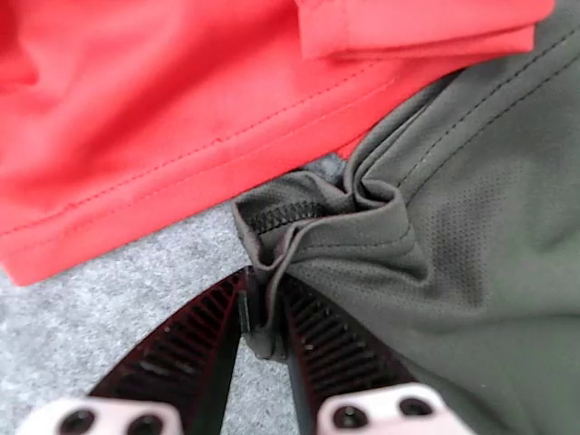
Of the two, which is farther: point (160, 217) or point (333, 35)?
point (160, 217)

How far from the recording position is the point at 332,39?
0.292 feet

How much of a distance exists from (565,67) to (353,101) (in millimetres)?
62

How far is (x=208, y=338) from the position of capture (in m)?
0.10

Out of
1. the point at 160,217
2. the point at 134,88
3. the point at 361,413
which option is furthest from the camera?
the point at 160,217

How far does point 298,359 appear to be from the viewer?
0.302 ft

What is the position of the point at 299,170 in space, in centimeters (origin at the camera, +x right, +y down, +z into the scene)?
(0.6, -1.2, 12.4)

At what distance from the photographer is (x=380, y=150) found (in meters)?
0.12

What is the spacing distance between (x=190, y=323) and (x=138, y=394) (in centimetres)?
2.5

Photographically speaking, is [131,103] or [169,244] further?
[169,244]

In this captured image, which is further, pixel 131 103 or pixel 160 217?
pixel 160 217

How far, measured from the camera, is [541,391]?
0.504 feet

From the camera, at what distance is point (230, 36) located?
9.4cm

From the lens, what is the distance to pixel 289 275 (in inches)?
5.04

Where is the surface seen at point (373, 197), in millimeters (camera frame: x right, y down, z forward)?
(29, -5, 127)

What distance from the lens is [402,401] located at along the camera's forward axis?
7.6 centimetres

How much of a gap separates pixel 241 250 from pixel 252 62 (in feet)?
0.20

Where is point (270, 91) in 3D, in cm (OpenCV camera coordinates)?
(-0.2, -3.2, 10.8)

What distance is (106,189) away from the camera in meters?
0.12

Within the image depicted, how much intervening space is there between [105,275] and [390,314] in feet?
0.31

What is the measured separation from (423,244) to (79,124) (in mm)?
107

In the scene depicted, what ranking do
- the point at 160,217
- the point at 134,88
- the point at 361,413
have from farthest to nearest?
the point at 160,217 > the point at 134,88 > the point at 361,413
